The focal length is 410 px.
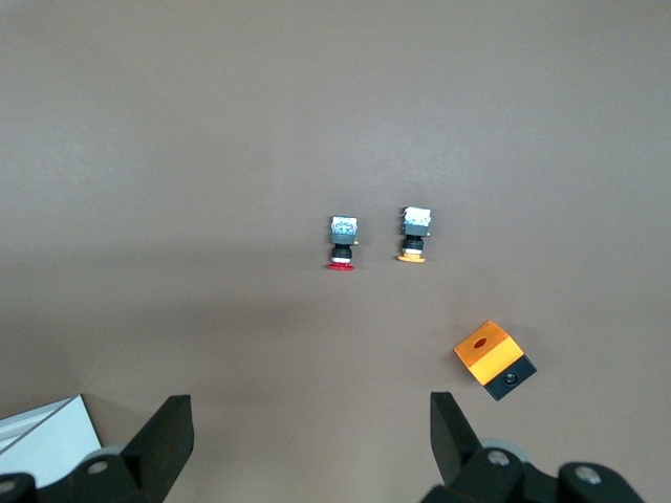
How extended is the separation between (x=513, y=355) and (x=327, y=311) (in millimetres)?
265

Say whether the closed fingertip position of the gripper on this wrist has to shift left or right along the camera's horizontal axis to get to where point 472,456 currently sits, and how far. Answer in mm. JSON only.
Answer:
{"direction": "right", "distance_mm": 48}

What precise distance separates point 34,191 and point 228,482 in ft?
1.78

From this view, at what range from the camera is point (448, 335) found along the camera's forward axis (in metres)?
0.62

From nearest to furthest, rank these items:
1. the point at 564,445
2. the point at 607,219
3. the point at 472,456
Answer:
the point at 472,456 → the point at 607,219 → the point at 564,445

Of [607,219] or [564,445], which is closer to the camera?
[607,219]

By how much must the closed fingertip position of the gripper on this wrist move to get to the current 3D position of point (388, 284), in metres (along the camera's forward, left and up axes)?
(0.442, -0.086, 0.013)

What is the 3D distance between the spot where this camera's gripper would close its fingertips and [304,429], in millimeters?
529

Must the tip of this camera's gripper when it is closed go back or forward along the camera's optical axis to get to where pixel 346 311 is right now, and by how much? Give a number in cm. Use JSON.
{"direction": "forward", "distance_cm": 44.9}

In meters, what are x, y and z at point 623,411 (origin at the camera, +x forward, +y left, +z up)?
(0.631, -0.448, -0.249)

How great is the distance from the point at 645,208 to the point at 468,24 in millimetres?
367

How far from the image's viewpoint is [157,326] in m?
0.62

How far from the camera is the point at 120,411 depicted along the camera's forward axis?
0.64 m

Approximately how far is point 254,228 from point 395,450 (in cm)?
41.6

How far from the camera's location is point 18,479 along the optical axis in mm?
98

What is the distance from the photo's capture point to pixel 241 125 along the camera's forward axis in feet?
1.89

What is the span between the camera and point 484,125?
571 mm

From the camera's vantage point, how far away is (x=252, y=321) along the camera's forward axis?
0.62 m

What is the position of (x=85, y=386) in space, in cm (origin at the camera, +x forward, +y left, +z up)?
(63.2, 39.7, -20.9)

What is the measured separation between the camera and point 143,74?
567 millimetres

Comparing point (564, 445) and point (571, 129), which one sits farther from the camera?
point (564, 445)

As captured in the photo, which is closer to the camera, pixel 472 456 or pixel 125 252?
pixel 472 456

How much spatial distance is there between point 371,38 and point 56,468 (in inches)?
28.78

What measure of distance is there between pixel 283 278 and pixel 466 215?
0.28 metres

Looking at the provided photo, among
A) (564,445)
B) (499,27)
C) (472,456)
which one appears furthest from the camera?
(564,445)

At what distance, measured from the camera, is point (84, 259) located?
604 millimetres

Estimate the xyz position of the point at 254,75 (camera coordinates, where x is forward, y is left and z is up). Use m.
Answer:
(0.565, 0.117, 0.248)
